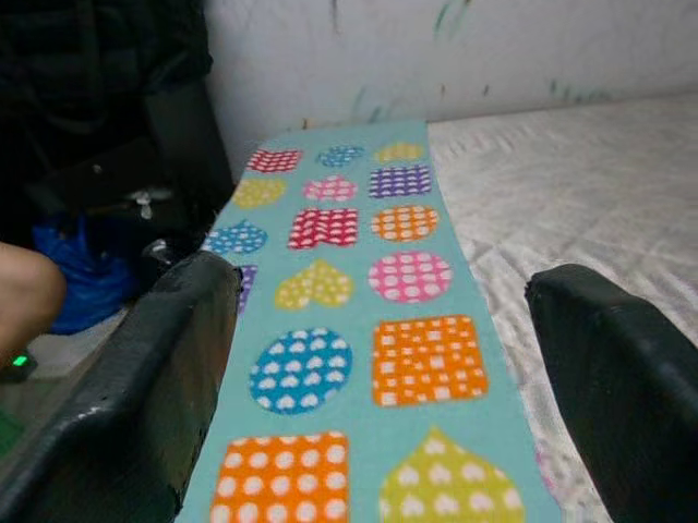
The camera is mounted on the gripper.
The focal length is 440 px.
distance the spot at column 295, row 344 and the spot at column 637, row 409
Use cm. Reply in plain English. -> The spot at column 295, row 344 and the spot at column 637, row 409 are 58 cm apart.
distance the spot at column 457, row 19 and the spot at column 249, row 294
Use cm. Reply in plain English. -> The spot at column 457, row 19 and the spot at column 249, row 294 are 97 cm apart.
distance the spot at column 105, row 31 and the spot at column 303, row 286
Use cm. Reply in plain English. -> The spot at column 105, row 31 and the spot at column 303, row 286 are 66 cm apart.
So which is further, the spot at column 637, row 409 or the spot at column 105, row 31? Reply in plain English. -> Of the pair the spot at column 637, row 409 and the spot at column 105, row 31, the one farther out is the spot at column 105, row 31.
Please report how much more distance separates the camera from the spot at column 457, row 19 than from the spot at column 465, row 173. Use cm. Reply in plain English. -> From the viewpoint, the spot at column 457, row 19 is farther than the spot at column 465, row 173 by approximately 20 cm.
